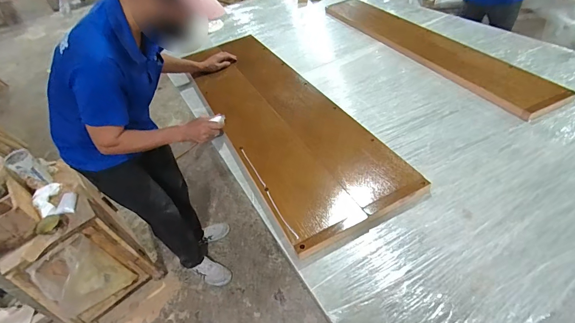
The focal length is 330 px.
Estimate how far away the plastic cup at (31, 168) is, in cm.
135.4
